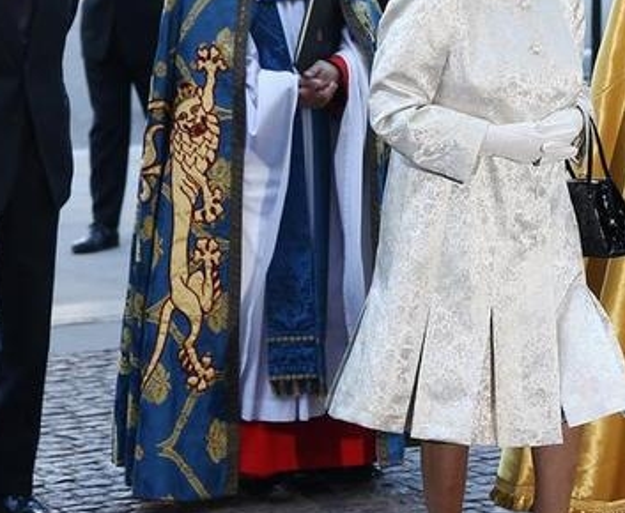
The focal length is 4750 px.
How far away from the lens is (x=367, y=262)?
1259cm

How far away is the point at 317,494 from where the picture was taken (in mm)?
12406

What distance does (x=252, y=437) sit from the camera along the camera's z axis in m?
12.3

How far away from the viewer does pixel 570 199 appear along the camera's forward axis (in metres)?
10.1

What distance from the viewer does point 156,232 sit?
12215mm

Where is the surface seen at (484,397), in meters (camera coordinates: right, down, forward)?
(0.36, 0.29, 9.88)

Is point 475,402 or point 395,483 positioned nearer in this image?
point 475,402

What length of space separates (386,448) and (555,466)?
2544 mm

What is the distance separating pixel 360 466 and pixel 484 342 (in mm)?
2743

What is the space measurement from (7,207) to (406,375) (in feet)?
5.81

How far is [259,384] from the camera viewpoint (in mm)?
12302

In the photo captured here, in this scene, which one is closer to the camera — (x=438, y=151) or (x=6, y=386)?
(x=438, y=151)

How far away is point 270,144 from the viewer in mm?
12275

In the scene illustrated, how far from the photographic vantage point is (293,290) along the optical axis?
12.4m

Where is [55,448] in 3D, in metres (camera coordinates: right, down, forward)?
(-0.72, 0.54, 13.33)

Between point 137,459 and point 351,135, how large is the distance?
42.7 inches

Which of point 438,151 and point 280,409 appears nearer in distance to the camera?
point 438,151

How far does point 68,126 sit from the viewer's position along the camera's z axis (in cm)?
1170

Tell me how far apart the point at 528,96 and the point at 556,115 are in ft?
0.26

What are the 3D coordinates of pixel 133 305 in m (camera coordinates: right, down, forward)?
(-0.46, 0.12, 12.21)

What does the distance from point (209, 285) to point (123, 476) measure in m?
0.77
